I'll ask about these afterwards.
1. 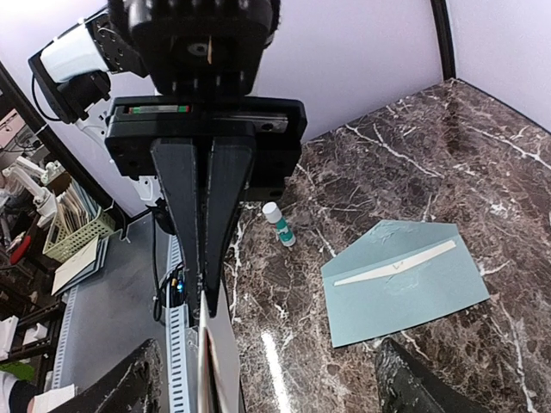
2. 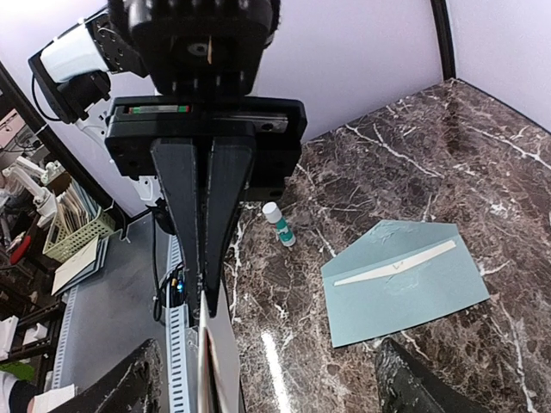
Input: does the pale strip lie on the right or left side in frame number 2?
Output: Right
